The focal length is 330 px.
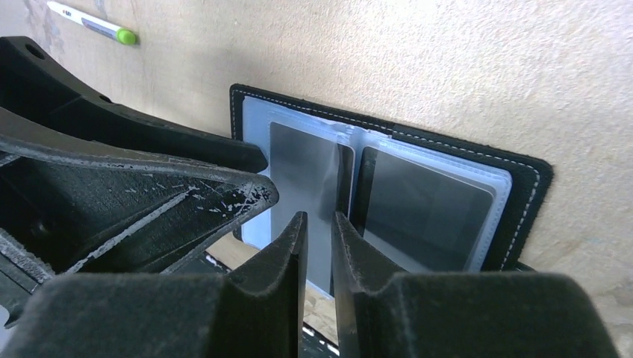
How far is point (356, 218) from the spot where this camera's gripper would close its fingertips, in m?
0.02

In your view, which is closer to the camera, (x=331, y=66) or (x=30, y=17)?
(x=331, y=66)

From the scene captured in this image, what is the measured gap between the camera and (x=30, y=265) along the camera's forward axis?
0.10 m

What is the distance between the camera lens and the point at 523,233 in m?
0.12

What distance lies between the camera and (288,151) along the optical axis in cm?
16.9

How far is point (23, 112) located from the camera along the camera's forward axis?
0.447 ft

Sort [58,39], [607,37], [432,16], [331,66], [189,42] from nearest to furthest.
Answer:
[607,37], [432,16], [331,66], [189,42], [58,39]

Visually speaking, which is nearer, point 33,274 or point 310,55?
point 33,274

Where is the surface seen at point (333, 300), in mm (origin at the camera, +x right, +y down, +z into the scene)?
(7, 71, 200)

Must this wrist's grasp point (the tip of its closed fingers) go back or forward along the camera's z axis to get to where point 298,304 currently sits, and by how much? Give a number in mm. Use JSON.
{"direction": "back", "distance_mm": 51}

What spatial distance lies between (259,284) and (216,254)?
0.22 metres

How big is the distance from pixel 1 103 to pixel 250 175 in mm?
107

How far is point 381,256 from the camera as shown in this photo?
93 mm

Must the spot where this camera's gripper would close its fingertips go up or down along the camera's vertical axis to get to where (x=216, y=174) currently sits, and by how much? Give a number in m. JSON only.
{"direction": "up", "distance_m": 0.019}

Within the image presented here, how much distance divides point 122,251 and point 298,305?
78mm

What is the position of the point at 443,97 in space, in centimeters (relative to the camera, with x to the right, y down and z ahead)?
(4.5, -3.2, 12.0)

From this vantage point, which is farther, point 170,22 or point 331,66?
point 170,22

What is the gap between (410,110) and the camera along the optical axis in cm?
12.9

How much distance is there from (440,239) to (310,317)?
126 millimetres

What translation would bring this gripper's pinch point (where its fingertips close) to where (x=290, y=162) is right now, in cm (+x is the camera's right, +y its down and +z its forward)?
(-1.5, -2.6, 2.0)

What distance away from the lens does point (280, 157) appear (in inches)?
6.83

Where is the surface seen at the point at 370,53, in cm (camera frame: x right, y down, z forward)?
(1.9, -5.3, 13.0)

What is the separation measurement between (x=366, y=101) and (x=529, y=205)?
74 millimetres

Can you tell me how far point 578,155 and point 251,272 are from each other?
10.6cm

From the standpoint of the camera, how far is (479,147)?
117mm

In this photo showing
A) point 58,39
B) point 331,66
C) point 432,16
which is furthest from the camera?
point 58,39

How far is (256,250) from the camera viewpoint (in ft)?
0.77
